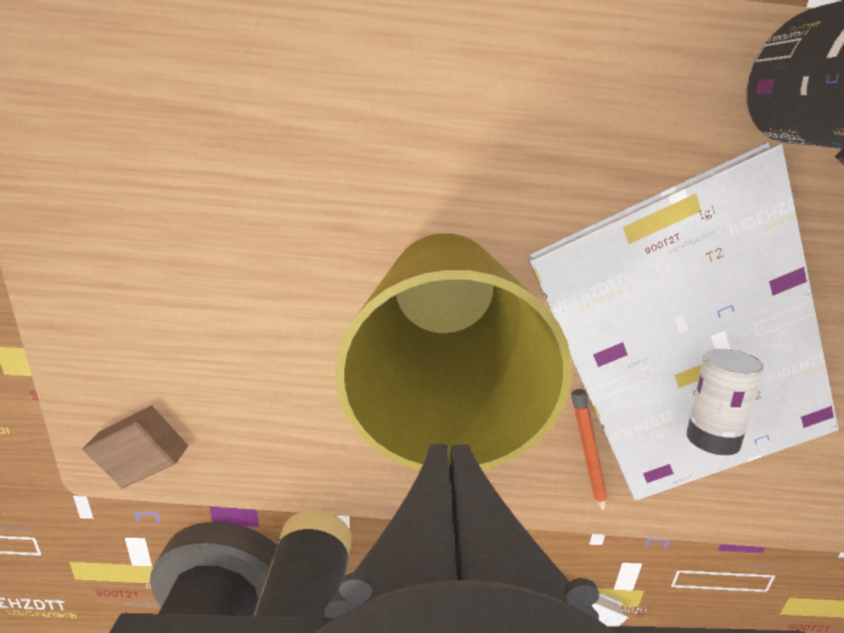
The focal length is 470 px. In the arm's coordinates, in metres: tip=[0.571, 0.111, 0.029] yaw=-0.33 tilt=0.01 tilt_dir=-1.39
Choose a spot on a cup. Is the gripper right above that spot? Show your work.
Cup: at (452, 358)
Going straight down, the gripper lands at: (438, 293)
Gap right in the picture ≈ 0.007 m
Gap up in the picture ≈ -0.025 m
Picture right, in the arm's axes = (cos(yaw), sin(yaw)) = (cos(-0.33), sin(-0.33)) = (0.946, -0.324)
Picture up, in the arm's axes = (-sin(yaw), cos(yaw)) = (0.324, 0.946)
Move = gap right × picture right + gap up × picture up = 0.007 × (0.946, -0.324) + (-0.025) × (0.324, 0.946) = (-0.001, -0.026) m
New position = tip + move = (0.571, 0.111) + (-0.001, -0.026) = (0.570, 0.085) m
Distance to move = √((-0.001)² + (-0.026)²) = 0.026 m
Lined up (within 0.02 m)? 0.026 ≥ 0.02, so no
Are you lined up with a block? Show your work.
Block: at (136, 447)
Going straight down, the gripper lands at: (438, 293)
Gap right in the picture ≈ -0.170 m
Gap up in the picture ≈ -0.093 m
Picture right, in the arm's axes = (cos(yaw), sin(yaw)) = (cos(-0.33), sin(-0.33)) = (0.946, -0.324)
Picture up, in the arm's axes = (-sin(yaw), cos(yaw)) = (0.324, 0.946)
Move = gap right × picture right + gap up × picture up = -0.170 × (0.946, -0.324) + (-0.093) × (0.324, 0.946) = (-0.191, -0.033) m
New position = tip + move = (0.571, 0.111) + (-0.191, -0.033) = (0.380, 0.078) m
Distance to move = √((-0.191)² + (-0.033)²) = 0.194 m
Lined up (within 0.02 m)? 0.194 ≥ 0.02, so no
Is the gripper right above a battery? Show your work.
Battery: at (723, 401)
Going straight down, the gripper lands at: (438, 293)
Gap right in the picture ≈ 0.142 m
Gap up in the picture ≈ -0.042 m
Picture right, in the arm's axes = (cos(yaw), sin(yaw)) = (cos(-0.33), sin(-0.33)) = (0.946, -0.324)
Picture up, in the arm's axes = (-sin(yaw), cos(yaw)) = (0.324, 0.946)
Move = gap right × picture right + gap up × picture up = 0.142 × (0.946, -0.324) + (-0.042) × (0.324, 0.946) = (0.121, -0.086) m
New position = tip + move = (0.571, 0.111) + (0.121, -0.086) = (0.692, 0.025) m
Distance to move = √(0.121² + (-0.086)²) = 0.148 m
Lined up (within 0.02 m)? 0.148 ≥ 0.02, so no
